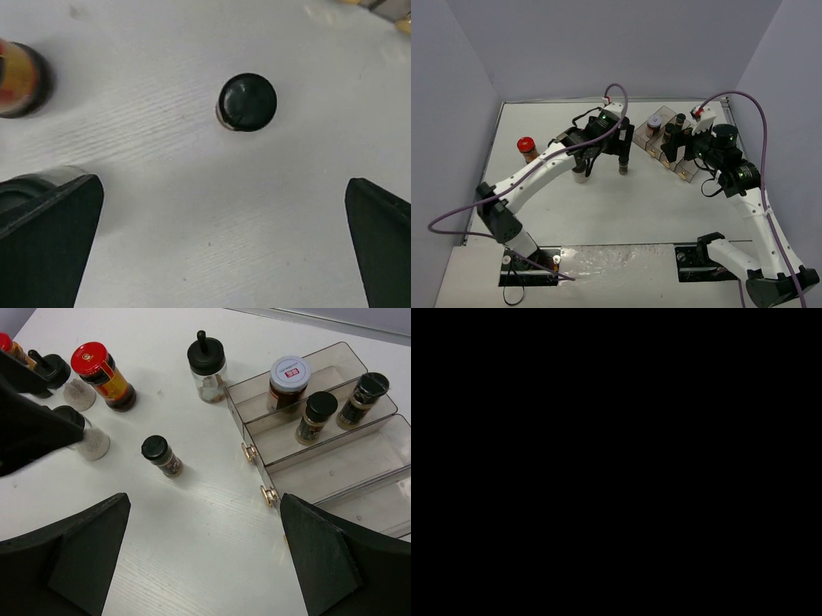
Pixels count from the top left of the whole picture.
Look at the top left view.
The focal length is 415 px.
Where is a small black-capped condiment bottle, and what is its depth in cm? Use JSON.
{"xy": [247, 102], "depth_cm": 28.1}
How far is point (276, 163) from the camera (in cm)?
39.1
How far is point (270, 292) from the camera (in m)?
0.389
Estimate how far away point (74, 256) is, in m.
0.125
